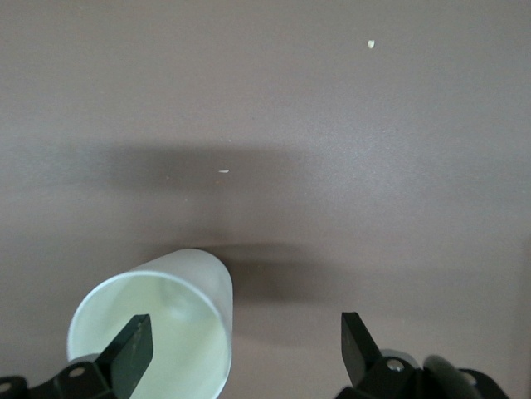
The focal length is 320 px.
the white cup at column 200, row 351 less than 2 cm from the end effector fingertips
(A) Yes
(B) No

B

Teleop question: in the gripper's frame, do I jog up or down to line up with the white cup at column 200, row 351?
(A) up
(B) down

B

